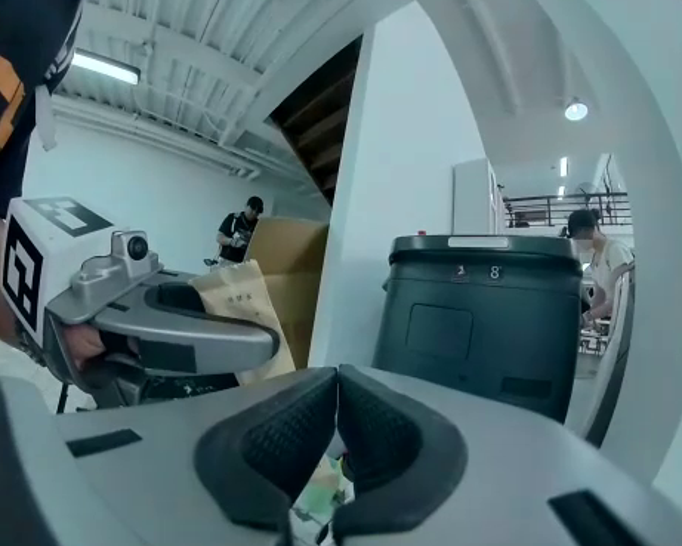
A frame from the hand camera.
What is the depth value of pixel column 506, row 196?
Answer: It's roughly 400.8cm from the lens.
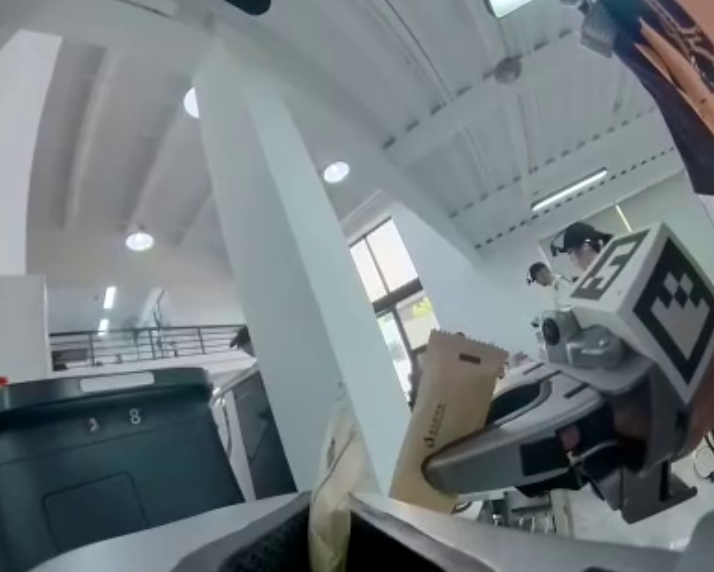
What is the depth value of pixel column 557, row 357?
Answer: It's roughly 17.3cm from the lens.
